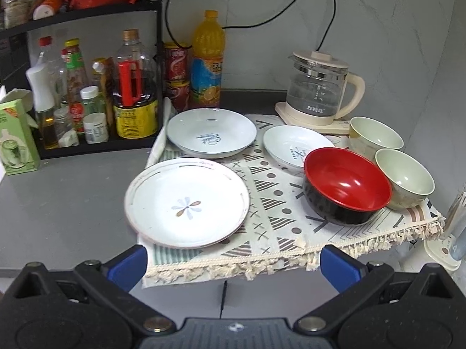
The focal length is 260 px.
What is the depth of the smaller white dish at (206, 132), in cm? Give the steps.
Real span: about 19.2 cm
Edge pixels: (166, 133), (256, 133)
Apparent span = 256 - 166 = 90 px
Distance = focal length * real span / apparent span = 260 * 19.2 / 90 = 55.5 cm
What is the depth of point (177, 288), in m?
0.432
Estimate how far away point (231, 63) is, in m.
0.673
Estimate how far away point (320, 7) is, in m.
0.602
